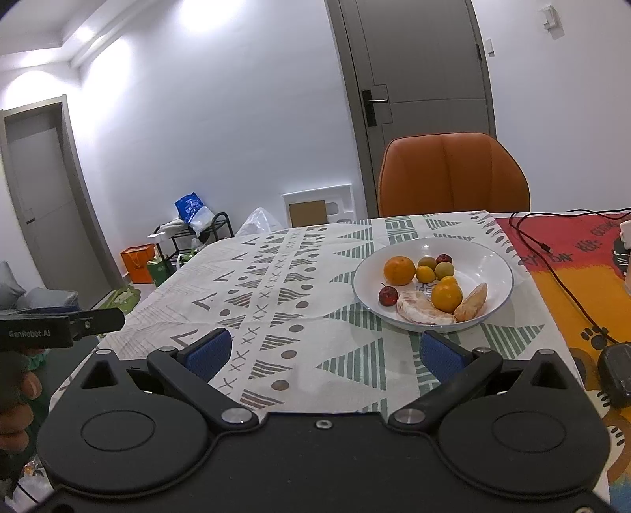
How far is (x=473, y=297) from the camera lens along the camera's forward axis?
0.298 meters

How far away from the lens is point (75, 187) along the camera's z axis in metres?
1.942

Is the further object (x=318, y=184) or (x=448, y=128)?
(x=318, y=184)

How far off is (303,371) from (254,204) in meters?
1.860

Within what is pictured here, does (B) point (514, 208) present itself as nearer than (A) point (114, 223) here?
Yes

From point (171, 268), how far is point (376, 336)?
2.341 metres

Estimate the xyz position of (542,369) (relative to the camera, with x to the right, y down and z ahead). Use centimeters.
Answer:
(6.8, 3.4, 6.8)

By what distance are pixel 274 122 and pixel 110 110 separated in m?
1.617

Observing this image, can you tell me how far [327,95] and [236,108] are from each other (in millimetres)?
615

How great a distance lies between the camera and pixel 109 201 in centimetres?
226.6

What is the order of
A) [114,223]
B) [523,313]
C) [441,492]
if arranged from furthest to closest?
[114,223]
[523,313]
[441,492]

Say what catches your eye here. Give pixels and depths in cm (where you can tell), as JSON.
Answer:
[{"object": "bowl run black cables", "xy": [568, 292]}, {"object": "white bowl", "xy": [489, 253], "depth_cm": 37.1}, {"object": "bench", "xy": [300, 276], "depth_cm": 48.5}, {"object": "orange chair", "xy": [454, 174], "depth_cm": 82.5}]

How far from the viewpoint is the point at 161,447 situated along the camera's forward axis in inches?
1.62

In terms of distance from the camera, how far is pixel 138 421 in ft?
0.154

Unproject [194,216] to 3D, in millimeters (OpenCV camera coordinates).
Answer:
(-928, -314, 1954)

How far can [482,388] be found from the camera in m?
0.070

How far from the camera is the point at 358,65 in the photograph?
148.2 cm

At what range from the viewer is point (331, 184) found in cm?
187.3
